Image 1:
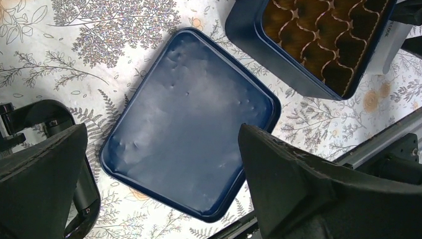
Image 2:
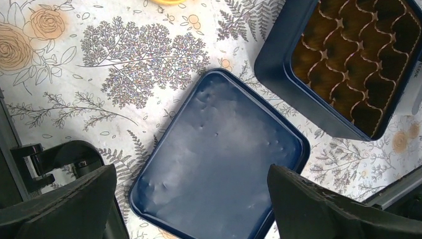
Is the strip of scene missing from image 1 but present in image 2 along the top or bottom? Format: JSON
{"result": "top"}
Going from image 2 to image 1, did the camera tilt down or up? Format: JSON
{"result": "down"}
